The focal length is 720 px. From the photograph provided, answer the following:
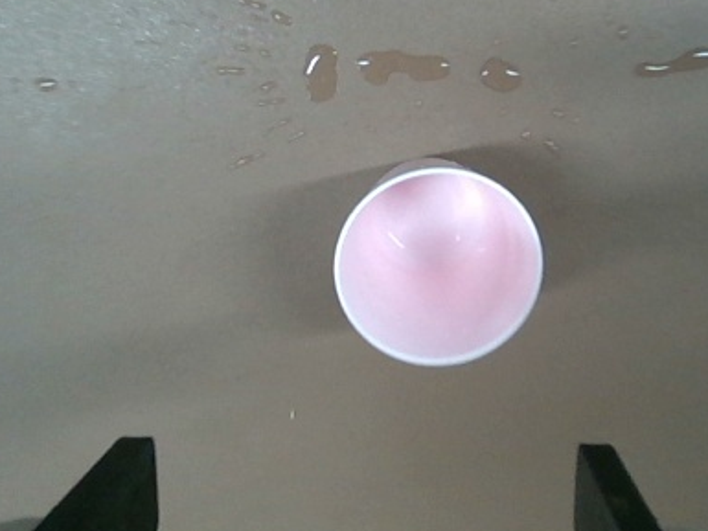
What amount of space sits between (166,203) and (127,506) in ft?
0.739

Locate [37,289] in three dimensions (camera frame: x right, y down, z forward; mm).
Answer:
(-156, 11, 368)

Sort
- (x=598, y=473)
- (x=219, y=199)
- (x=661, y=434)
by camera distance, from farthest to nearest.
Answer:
(x=661, y=434)
(x=219, y=199)
(x=598, y=473)

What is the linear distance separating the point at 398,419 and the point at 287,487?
72mm

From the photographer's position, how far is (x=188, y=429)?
38.9cm

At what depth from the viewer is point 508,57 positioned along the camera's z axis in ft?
1.047

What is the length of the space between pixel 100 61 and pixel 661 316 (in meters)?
0.300

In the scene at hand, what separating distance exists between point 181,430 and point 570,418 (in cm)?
20.6

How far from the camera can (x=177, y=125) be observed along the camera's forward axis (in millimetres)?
338

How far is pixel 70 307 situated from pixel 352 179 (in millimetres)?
156

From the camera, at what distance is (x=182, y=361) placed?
377mm

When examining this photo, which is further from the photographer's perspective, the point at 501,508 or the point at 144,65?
the point at 501,508

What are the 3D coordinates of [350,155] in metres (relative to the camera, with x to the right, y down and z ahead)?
(-0.001, -0.053, 0.338)

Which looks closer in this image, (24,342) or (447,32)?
(447,32)

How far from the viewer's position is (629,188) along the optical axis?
33.5 centimetres

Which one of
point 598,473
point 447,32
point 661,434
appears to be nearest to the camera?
point 598,473

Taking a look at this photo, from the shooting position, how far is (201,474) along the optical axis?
39.7 cm

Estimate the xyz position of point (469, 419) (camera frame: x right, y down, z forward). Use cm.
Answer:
(6.1, 8.1, 37.9)

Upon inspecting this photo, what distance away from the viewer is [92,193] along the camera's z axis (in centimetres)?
35.1

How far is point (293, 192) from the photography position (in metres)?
0.345

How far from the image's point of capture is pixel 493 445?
0.383 m

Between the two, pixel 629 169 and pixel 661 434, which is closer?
pixel 629 169

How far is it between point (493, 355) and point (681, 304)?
9.9 cm
